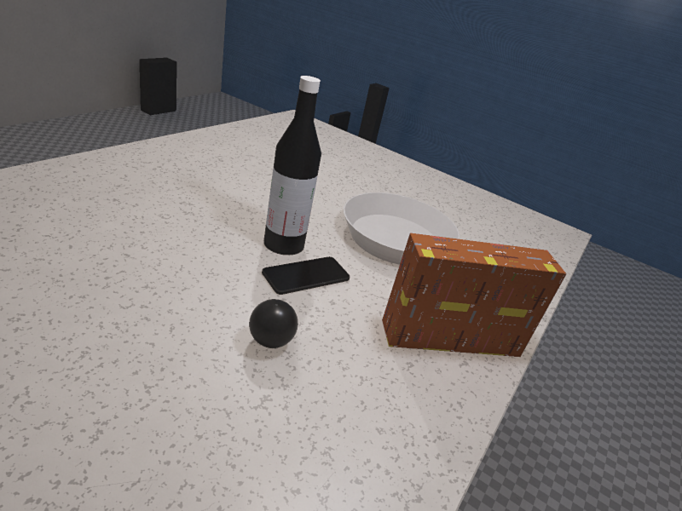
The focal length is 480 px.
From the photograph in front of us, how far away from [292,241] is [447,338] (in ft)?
1.034

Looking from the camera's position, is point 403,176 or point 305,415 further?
point 403,176

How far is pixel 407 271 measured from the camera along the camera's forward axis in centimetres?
66.6

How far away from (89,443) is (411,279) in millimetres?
419

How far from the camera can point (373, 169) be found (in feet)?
4.231

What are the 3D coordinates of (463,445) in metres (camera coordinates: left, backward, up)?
(-0.151, -0.591, -0.235)

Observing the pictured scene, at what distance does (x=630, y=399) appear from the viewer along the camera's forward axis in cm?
208.7

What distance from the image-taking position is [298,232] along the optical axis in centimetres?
84.5

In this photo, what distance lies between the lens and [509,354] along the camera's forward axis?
0.748 metres

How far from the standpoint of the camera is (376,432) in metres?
0.582

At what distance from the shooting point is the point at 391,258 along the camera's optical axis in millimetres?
899

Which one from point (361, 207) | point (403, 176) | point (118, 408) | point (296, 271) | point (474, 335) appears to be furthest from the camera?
point (403, 176)

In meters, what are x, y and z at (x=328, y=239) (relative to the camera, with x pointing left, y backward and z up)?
(0.024, -0.937, 0.031)

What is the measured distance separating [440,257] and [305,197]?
0.911ft

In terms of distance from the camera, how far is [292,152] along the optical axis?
761 mm

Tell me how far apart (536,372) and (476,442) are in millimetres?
1689

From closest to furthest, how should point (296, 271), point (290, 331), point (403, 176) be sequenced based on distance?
point (290, 331) → point (296, 271) → point (403, 176)

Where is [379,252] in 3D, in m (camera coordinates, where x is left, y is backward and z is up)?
(-0.073, -0.898, 0.006)

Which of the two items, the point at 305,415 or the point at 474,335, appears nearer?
the point at 305,415

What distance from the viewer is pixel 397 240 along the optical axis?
38.59 inches

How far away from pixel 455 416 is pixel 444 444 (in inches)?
2.02

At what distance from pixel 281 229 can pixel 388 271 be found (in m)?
0.210
